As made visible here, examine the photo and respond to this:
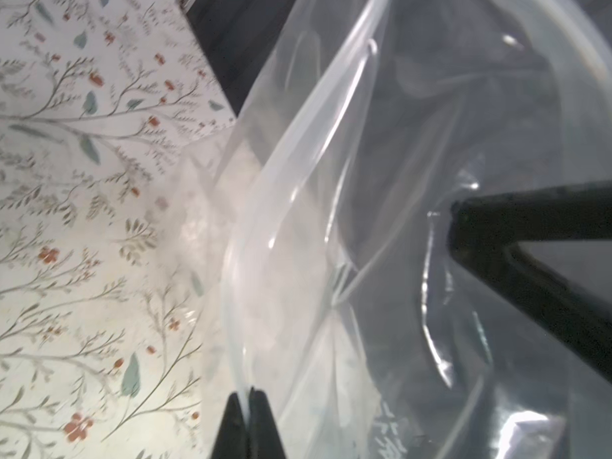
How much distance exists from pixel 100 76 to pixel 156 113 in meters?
0.071

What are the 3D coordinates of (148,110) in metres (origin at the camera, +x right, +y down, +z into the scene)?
(-0.195, -0.138, 0.384)

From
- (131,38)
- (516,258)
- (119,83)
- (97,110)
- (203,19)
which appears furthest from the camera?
(203,19)

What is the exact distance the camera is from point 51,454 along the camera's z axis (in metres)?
0.209

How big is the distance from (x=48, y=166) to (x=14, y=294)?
112mm

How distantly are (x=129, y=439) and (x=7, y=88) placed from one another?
1.006 ft

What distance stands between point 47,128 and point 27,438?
24.2cm

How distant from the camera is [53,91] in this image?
0.962 feet

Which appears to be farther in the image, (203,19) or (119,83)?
(203,19)

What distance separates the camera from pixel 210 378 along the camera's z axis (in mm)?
327

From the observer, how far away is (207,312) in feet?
1.159

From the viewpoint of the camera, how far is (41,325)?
0.226 metres

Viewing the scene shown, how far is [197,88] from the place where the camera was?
18.58 inches

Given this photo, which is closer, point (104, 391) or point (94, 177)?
point (104, 391)

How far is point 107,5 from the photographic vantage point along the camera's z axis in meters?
0.387

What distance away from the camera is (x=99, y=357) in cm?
25.3

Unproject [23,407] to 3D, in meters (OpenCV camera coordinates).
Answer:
(-0.194, 0.115, 0.203)
